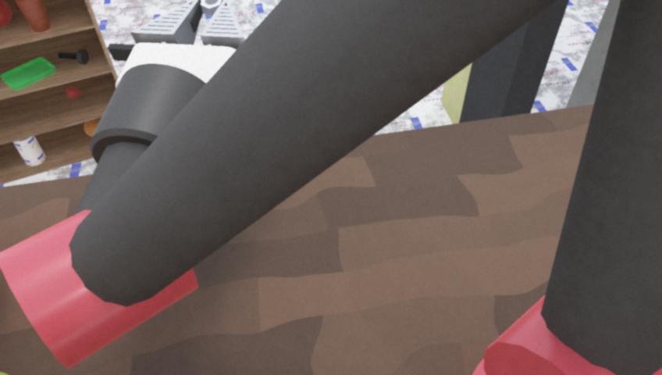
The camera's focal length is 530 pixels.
Quick check: how far is the nut at (x=210, y=6) from the spot at pixel (x=69, y=319)? Answer in cm. Tell me briefly.
About 25.6 centimeters.

Report the depth value at the spot at pixel (x=69, y=319). Answer in cm. Tell me briefly.
About 25.1 centimeters from the camera.

what is distance between the spot at pixel (x=414, y=317) and the spot at pixel (x=201, y=141)
Answer in cm. Answer in a sentence.
I get 26.1 centimeters.

